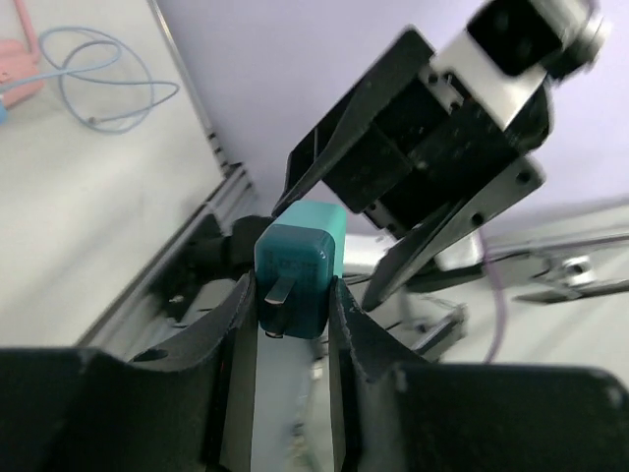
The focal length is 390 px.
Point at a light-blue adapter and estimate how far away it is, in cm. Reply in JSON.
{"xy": [300, 250], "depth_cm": 12.9}
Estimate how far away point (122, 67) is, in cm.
51.1
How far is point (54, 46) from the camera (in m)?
0.41
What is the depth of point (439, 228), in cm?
20.5
